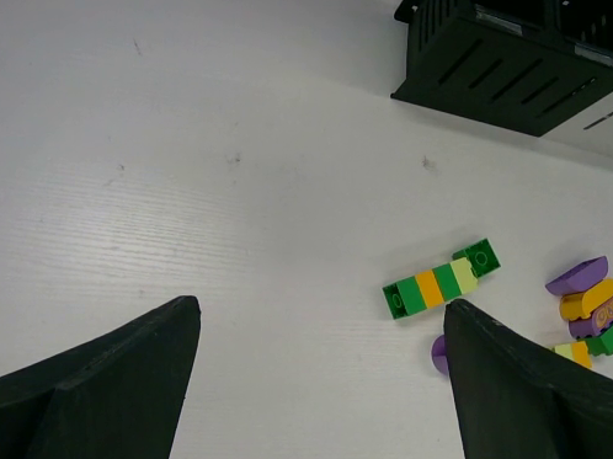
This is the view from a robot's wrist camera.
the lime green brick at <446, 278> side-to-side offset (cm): right 10
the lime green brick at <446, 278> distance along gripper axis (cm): 17
